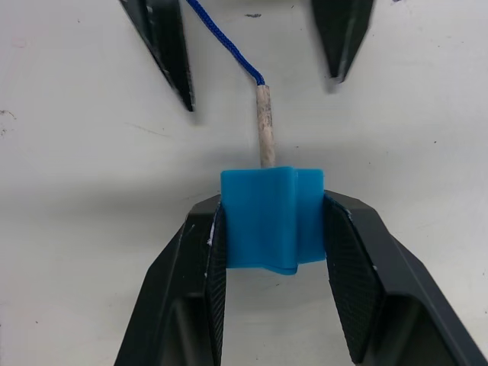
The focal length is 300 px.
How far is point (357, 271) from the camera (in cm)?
6.5
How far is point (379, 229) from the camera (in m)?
0.069
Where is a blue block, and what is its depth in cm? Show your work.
Location: (271, 206)
Edges: (272, 168), (273, 271)
Apparent size = √((273 - 272)² + (271 - 168)²) = 103 px
Real size ≈ 3.0 cm
Distance = focal length · real size / apparent size = 300 · 3.0 / 103 = 8.7 cm
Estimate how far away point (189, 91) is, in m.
0.102
